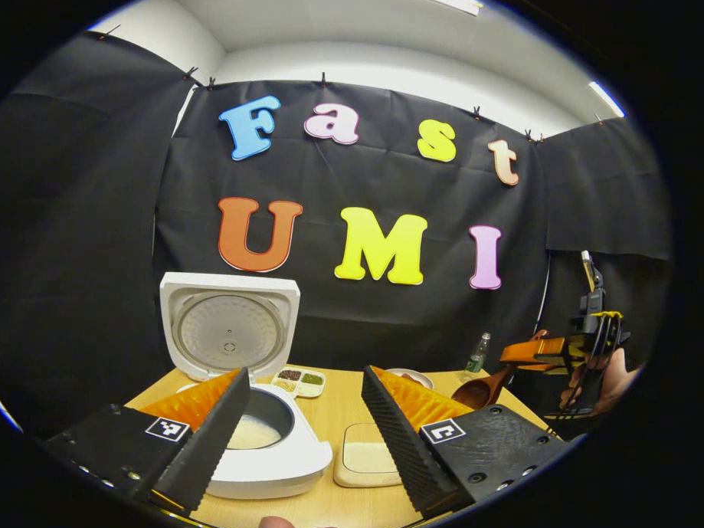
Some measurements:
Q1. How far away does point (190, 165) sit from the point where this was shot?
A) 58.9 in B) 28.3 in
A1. B

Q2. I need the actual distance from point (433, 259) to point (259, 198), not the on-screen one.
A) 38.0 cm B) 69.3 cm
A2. B

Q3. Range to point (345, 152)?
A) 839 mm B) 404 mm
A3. A

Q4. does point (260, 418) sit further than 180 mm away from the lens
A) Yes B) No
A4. A

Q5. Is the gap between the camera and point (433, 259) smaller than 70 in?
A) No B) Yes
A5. B

